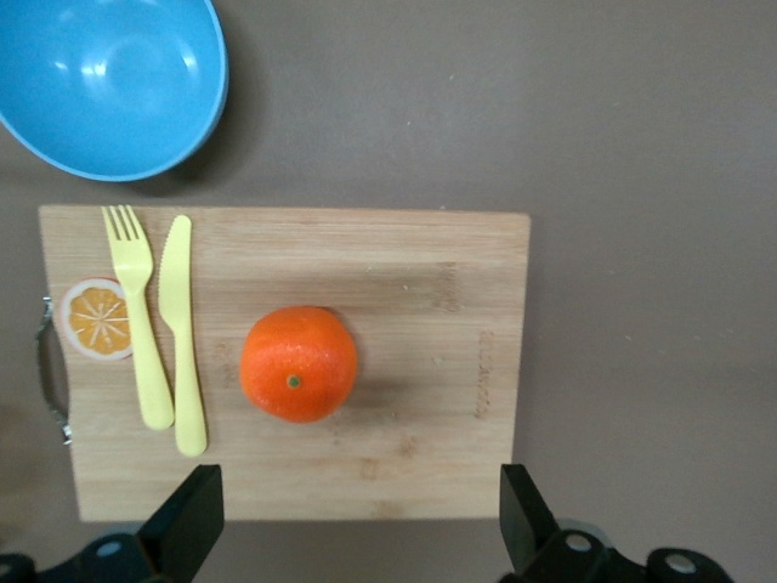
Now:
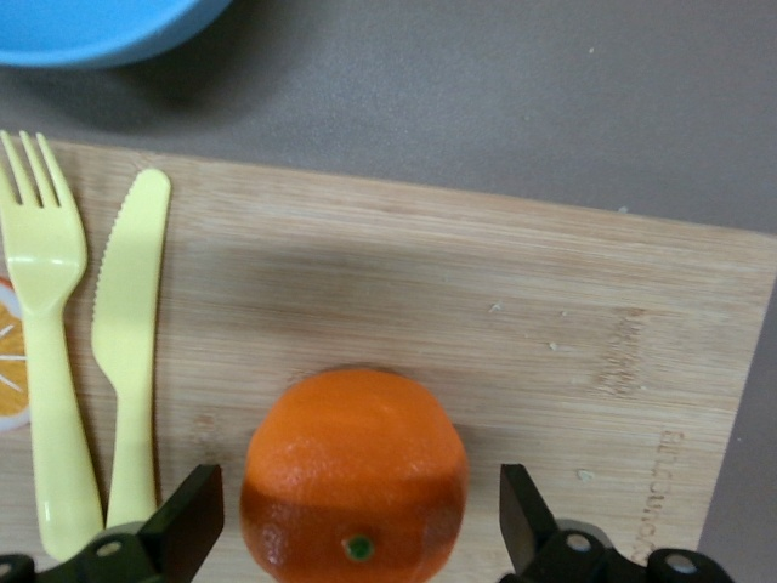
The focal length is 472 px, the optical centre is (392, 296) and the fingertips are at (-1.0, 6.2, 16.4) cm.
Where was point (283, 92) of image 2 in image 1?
[246, 165]
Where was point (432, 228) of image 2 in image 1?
[329, 230]
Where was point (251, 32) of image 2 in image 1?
[226, 136]
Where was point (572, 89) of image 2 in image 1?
[402, 145]
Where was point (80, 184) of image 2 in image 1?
[147, 226]
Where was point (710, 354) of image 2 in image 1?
[498, 284]
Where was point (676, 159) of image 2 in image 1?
[466, 176]
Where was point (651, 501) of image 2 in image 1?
[481, 374]
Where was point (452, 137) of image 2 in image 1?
[339, 178]
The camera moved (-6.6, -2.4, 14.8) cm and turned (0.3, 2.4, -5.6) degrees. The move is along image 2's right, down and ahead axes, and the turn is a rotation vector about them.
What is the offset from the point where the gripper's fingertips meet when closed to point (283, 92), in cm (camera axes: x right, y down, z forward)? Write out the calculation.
Same point in image 1: (246, 165)
Lens distortion: small
With the camera's turn undone = (246, 165) rotated by (-0.3, -2.4, 5.6) degrees = (238, 151)
Disparity in y = 151 - 92 = 59 px
Pixels from centre = 151 - 296 = -145 px
Depth = (focal length * move down - pixels from centre * move ahead) / disparity = (472 * (-2.4) - (-145) * 14.8) / 59 = (-1132.8 - (-2146)) / 59 = 1013.2 / 59 = 17.2 cm
Right of the camera = (x - centre x) * depth / focal length = (283 - 392) * 17.2 / 472 = -4.0 cm
Down from the camera = (y - centre y) * depth / focal length = (92 - 296) * 17.2 / 472 = -7.4 cm
Offset = (right, down, depth) - fingertips = (-4.0, -7.4, 17.2) - (-1.0, 6.2, 16.4) = (-3.0, -13.6, 0.8) cm
Between the fingers? no
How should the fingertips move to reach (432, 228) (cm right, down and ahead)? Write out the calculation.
Same point in image 1: (329, 230)
Lens distortion: small
With the camera's turn undone = (329, 230) rotated by (-0.3, -2.4, 5.6) degrees = (316, 225)
Disparity in x = 316 - 432 = -116 px
Pixels from centre = 316 - 392 = -76 px
Depth = (focal length * move right - pixels from centre * move ahead) / disparity = (472 * (-6.6) - (-76) * 14.8) / (-116) = (-3115.2 - (-1124.8)) / (-116) = -1990.4 / (-116) = 17.2 cm
Right of the camera = (x - centre x) * depth / focal length = (432 - 392) * 17.2 / 472 = 1.5 cm
Down from the camera = (y - centre y) * depth / focal length = (228 - 296) * 17.2 / 472 = -2.5 cm
Offset = (right, down, depth) - fingertips = (1.5, -2.5, 17.2) - (-1.0, 6.2, 16.4) = (2.5, -8.7, 0.8) cm
Between the fingers? no
